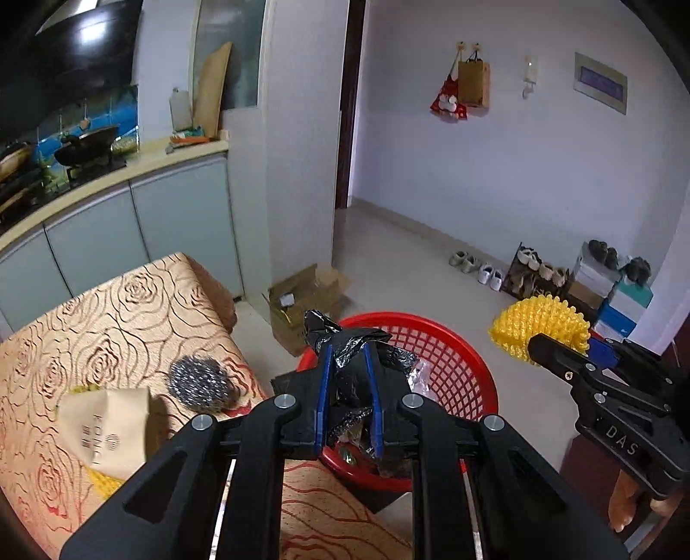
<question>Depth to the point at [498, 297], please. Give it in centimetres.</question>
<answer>147.1 cm</answer>
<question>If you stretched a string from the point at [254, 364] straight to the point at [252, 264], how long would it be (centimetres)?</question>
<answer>41.4 cm</answer>
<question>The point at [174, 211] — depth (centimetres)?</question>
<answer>79.6 cm</answer>
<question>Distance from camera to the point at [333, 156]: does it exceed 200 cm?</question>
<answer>nope</answer>
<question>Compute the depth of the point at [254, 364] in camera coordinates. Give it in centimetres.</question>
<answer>102.2 cm</answer>
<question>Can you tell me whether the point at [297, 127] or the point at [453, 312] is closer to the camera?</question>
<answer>the point at [297, 127]</answer>
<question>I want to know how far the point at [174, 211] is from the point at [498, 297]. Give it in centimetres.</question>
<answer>175.7 cm</answer>
